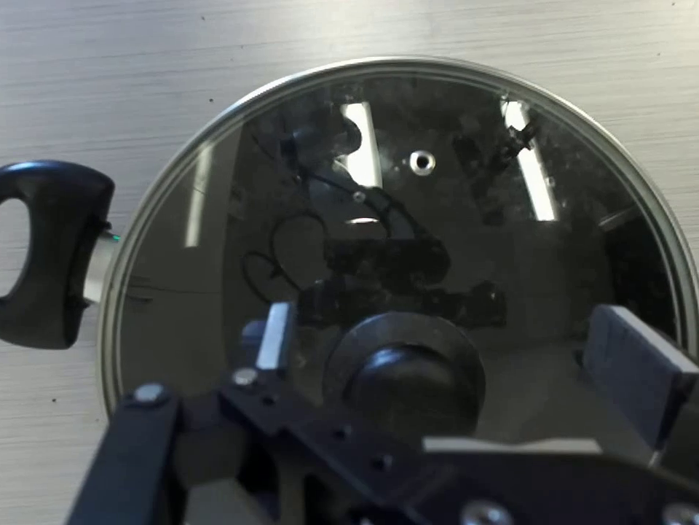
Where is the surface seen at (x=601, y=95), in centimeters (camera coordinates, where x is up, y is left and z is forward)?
(9.9, -15.0, 32.0)

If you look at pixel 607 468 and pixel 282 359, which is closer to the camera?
pixel 607 468

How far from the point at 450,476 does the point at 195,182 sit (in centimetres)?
17.3

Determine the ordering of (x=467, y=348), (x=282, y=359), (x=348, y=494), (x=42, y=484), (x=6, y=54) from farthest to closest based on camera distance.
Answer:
(x=42, y=484) > (x=6, y=54) > (x=467, y=348) > (x=282, y=359) > (x=348, y=494)

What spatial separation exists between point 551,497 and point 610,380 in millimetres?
75

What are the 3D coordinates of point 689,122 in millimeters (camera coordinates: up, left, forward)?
(84, -203, 324)

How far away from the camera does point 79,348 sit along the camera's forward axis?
1.110ft

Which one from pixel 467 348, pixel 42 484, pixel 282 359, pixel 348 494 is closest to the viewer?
pixel 348 494

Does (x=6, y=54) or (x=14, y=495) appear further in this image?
(x=14, y=495)

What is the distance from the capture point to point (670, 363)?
4.99 inches

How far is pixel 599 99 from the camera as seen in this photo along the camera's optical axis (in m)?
0.321

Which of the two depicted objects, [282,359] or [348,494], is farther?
[282,359]

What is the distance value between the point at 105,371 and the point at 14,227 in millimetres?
160

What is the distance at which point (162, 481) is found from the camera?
0.086 metres

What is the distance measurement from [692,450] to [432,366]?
104 mm

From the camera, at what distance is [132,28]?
0.310 meters

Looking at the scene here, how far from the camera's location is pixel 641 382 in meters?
0.136

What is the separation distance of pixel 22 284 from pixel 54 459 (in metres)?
0.180

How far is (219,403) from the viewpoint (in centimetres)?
11.2

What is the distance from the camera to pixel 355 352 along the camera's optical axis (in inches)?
7.77

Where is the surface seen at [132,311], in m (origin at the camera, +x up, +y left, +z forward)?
(-0.021, 0.092, 0.224)

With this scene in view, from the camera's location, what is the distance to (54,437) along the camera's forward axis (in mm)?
347

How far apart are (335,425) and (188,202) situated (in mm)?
153
